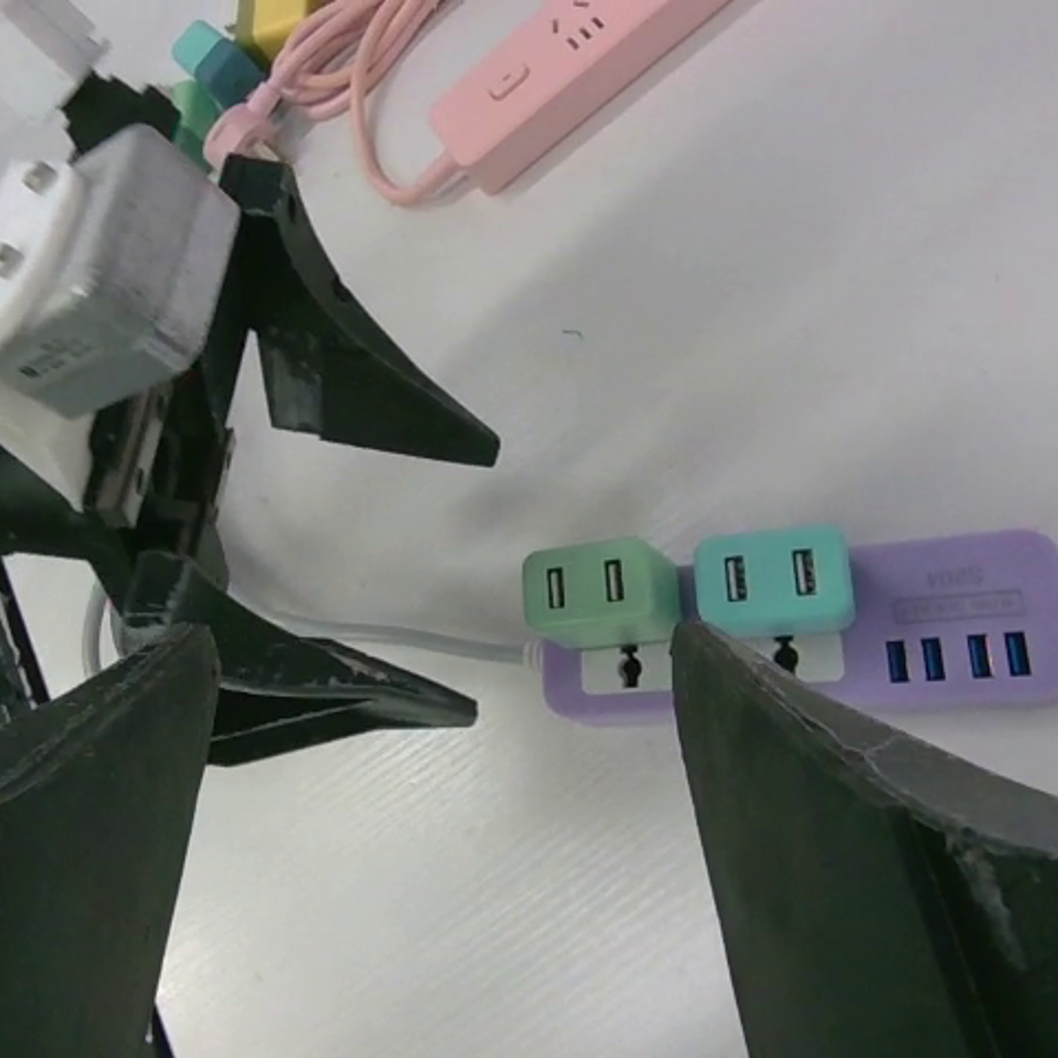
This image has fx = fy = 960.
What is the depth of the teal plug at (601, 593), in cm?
29.5
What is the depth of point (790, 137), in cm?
37.4
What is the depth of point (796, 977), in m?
0.096
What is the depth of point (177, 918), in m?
0.404
